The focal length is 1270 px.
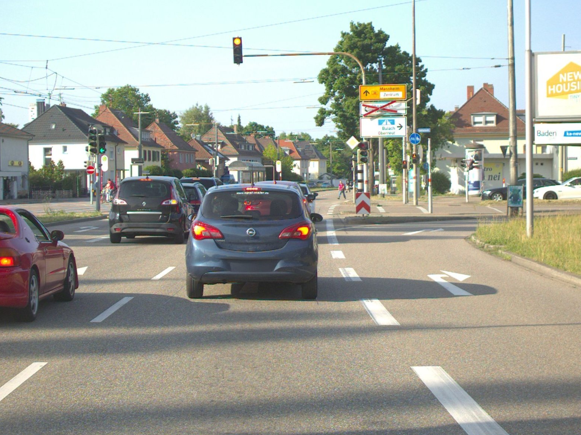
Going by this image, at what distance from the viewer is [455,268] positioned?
22.8 metres

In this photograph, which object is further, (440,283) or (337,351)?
(440,283)

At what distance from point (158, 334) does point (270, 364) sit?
239 centimetres

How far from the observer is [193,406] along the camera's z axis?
8611 mm

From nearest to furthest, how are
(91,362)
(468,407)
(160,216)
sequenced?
(468,407), (91,362), (160,216)

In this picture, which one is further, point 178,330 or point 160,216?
point 160,216

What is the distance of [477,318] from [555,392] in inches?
200

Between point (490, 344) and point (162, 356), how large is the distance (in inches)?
125

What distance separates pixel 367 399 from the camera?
889 cm

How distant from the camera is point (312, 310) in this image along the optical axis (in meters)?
15.1

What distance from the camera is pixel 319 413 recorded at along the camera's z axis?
8.38 m

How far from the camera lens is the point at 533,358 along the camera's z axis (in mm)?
11187

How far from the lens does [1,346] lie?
11.6 m

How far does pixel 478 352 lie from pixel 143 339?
3.21 metres

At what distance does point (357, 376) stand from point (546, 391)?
4.80ft

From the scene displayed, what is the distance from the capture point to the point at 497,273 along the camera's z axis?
21.9m

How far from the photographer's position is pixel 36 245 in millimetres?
12838

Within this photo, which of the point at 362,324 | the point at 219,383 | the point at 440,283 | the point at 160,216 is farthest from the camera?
the point at 160,216

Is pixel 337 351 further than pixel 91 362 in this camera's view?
Yes

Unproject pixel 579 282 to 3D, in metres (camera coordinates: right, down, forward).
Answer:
(4.42, 0.99, 19.61)

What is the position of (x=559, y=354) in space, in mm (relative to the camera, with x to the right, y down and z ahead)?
(2425, 1229, 11563)

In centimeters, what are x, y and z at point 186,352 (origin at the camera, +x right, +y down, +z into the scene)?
(-92, 119, 1134)

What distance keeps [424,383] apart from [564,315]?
5.70 meters
